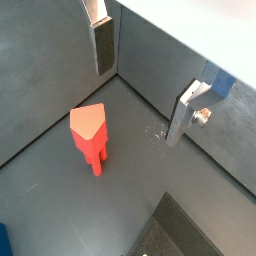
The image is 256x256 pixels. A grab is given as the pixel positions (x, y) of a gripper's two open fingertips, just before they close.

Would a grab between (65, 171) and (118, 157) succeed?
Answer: No

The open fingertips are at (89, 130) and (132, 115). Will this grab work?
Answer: No

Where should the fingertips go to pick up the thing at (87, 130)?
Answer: [[68, 146], [114, 128]]

